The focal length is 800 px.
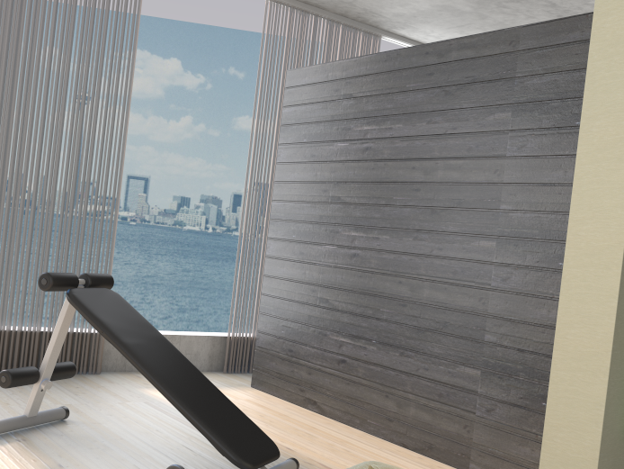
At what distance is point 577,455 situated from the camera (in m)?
2.30

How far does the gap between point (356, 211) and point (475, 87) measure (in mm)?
1047

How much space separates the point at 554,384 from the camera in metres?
2.39

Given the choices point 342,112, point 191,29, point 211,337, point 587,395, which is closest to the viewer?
point 587,395

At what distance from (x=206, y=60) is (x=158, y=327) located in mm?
11513

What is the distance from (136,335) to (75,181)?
74.8 inches

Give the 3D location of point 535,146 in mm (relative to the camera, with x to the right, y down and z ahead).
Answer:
(1024, -403, 3642)

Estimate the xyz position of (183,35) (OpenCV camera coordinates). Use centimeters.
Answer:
(-542, -841, 3422)

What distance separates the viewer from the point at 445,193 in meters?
4.07

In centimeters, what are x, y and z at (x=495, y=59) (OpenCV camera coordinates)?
(90, -85, 389)

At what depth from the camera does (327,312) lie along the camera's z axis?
15.6 feet

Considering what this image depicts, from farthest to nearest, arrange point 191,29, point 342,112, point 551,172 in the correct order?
1. point 191,29
2. point 342,112
3. point 551,172

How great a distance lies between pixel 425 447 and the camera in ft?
13.1

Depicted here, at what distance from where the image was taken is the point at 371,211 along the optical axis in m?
4.53

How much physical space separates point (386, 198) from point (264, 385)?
1.60 metres

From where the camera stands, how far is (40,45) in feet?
16.1

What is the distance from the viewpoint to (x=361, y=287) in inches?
179

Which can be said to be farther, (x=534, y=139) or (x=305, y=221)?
(x=305, y=221)

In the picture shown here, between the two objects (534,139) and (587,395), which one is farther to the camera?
(534,139)

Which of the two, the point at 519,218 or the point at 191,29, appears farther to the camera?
the point at 191,29

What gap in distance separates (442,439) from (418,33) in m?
3.60

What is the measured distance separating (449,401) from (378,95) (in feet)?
5.86

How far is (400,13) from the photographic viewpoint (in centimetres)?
590
